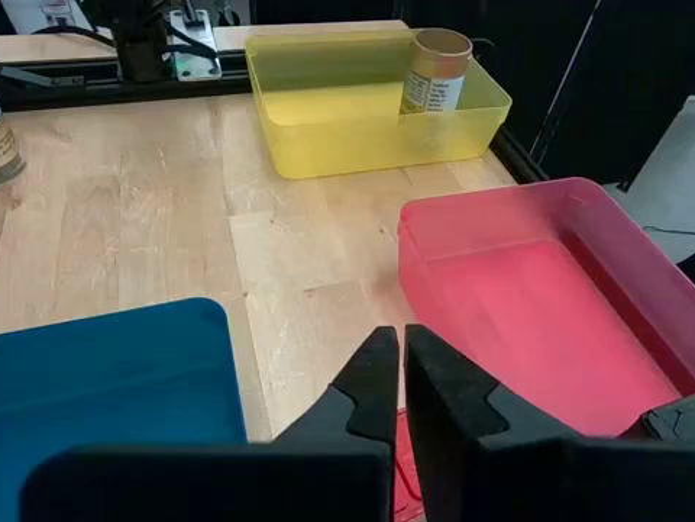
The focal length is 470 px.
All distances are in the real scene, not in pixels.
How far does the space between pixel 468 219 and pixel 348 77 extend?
0.30 metres

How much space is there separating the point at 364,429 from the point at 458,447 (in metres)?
0.01

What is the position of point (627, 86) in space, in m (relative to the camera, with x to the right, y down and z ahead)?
(0.894, -0.556, 1.480)

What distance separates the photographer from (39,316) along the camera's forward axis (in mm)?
350

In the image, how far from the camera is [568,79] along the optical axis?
4.650 ft

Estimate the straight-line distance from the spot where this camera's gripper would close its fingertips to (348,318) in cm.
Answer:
26.4

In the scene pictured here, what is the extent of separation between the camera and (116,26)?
19.20 inches

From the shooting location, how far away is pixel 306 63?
571 millimetres

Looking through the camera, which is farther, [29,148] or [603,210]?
[29,148]

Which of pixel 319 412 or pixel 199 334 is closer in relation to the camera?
pixel 319 412

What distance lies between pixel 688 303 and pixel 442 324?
0.18 metres

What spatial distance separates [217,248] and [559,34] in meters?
1.30

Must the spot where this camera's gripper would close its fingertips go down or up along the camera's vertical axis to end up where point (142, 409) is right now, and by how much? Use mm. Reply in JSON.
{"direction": "down", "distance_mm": 79}

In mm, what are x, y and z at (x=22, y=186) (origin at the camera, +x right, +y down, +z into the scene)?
(-302, -69, 439)

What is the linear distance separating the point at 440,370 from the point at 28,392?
0.32 metres

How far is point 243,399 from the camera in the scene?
12.62 inches

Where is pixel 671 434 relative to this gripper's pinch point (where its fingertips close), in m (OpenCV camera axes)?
(0.155, 0.070, 0.129)

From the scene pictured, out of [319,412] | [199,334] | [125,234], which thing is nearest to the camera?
[319,412]

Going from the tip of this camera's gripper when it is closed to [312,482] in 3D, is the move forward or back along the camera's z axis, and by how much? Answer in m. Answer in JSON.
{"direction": "back", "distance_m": 0.073}

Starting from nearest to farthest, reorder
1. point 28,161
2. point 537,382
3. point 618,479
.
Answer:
point 618,479
point 537,382
point 28,161

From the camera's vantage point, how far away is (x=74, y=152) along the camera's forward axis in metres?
0.48

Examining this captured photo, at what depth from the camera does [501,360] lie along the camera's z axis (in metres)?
0.35

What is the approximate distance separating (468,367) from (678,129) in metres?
2.72

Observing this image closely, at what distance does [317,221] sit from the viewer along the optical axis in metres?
0.44

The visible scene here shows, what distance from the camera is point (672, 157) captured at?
6.726 ft

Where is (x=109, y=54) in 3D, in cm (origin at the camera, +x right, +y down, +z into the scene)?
(-30.0, -26.0, 59.3)
